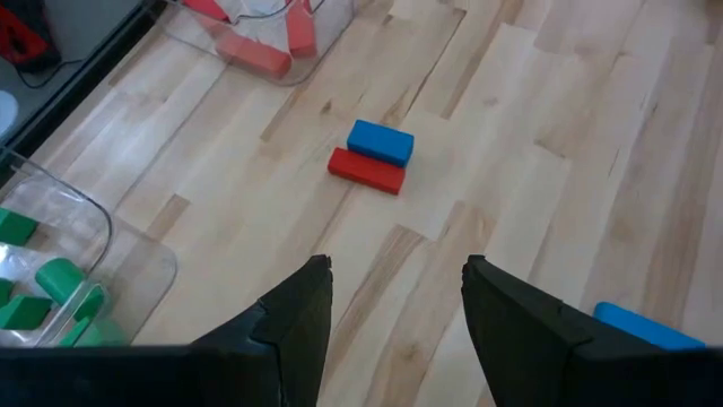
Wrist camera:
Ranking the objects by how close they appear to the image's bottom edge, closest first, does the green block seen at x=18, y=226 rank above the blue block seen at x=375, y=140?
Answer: Yes
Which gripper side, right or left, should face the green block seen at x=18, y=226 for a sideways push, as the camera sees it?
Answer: Left
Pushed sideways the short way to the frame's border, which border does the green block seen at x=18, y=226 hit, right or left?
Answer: Left
